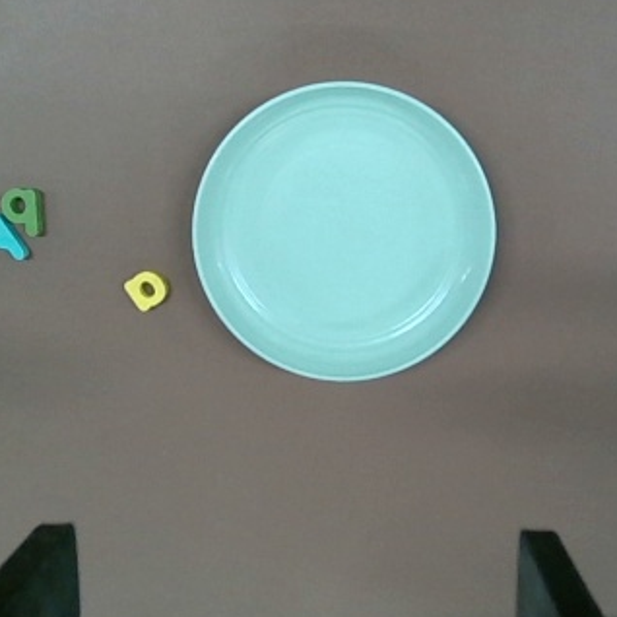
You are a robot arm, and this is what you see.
The real width of the green plate at <344, 231> is roughly 20.0 cm.
distance from the green plate at <344, 231> to the dark green letter at <24, 210> is roughly 21.9 cm
